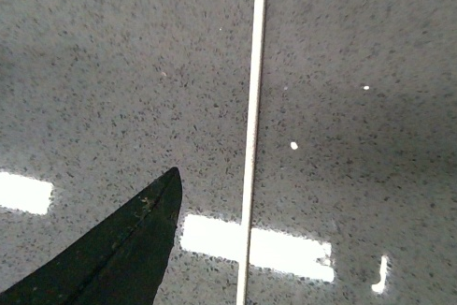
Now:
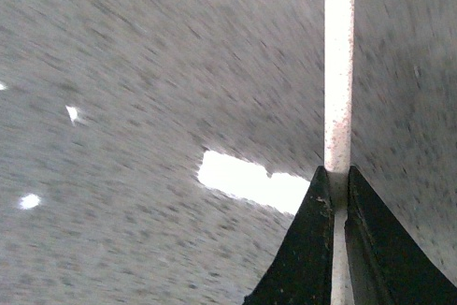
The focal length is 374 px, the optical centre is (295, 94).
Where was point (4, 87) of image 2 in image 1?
out of view
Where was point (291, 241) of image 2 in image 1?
on the gripper
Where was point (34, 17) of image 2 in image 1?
out of view
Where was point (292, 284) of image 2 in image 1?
on the gripper
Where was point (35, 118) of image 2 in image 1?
out of view
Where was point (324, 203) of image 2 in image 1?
on the gripper
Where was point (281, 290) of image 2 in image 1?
on the gripper
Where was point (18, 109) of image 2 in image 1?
out of view
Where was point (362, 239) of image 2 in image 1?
on the gripper
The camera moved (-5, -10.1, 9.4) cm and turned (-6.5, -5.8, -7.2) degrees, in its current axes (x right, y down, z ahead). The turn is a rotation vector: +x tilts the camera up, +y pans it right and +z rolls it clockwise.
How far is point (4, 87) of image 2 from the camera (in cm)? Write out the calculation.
In image 1: out of view, so can't triangulate
Estimated depth ≈ 23.1 cm
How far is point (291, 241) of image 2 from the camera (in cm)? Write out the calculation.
In image 1: it moves with the camera, so can't triangulate
Estimated depth ≈ 7.1 cm
